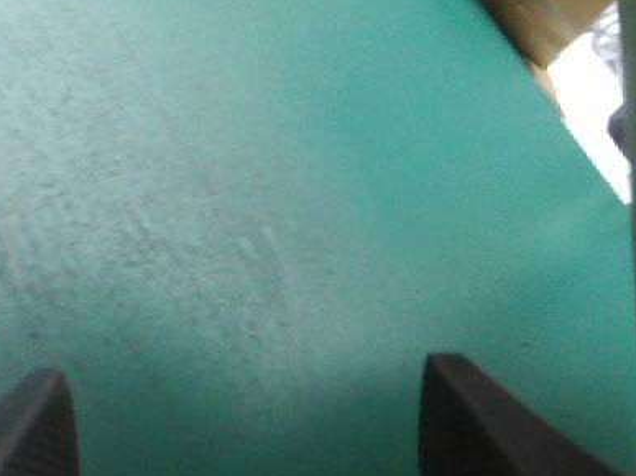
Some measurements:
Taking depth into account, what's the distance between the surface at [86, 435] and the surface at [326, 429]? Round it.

0.12m

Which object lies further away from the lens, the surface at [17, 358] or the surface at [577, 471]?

the surface at [17, 358]

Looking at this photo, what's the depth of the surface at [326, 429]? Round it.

0.38m

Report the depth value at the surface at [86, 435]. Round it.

0.29m

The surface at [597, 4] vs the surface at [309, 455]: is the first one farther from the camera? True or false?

true

